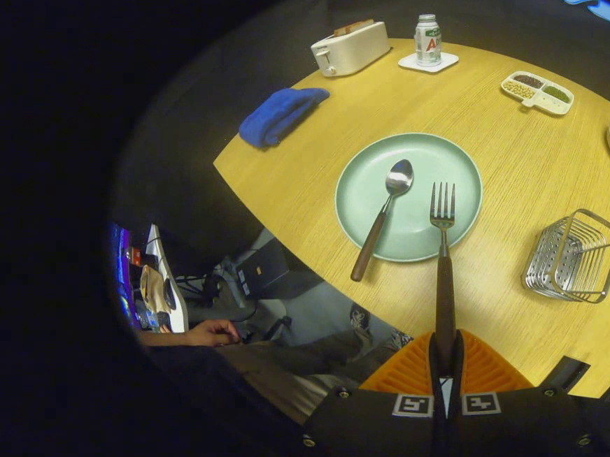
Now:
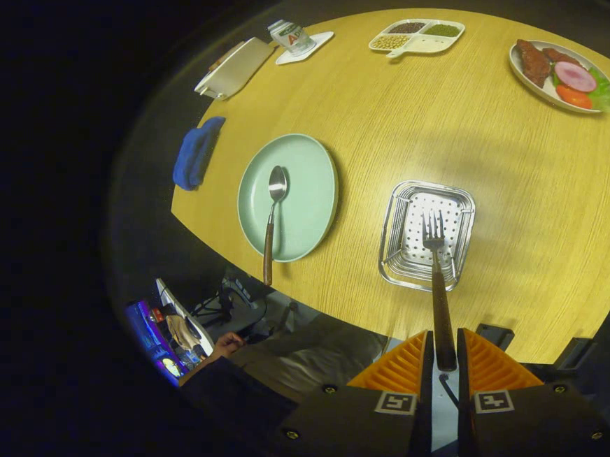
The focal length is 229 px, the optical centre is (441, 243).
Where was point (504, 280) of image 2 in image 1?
[589, 319]
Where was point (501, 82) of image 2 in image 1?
[601, 154]
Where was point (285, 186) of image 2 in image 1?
[409, 182]
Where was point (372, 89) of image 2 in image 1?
[508, 129]
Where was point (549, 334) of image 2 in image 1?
[607, 368]
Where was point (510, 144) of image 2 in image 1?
[607, 207]
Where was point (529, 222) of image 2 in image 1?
out of view
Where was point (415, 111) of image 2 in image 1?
[544, 161]
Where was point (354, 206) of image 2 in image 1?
[481, 226]
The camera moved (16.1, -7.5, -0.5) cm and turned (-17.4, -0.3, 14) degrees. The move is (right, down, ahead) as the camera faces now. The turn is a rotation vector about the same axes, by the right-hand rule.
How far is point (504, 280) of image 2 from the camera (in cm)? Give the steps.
Same point in image 1: (589, 319)
Lens distortion: too large to triangulate
Depth by eye ≈ 30.7 cm
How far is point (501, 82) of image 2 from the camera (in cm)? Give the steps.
Same point in image 1: (601, 154)
Lens distortion: too large to triangulate
Depth by eye ≈ 26.2 cm
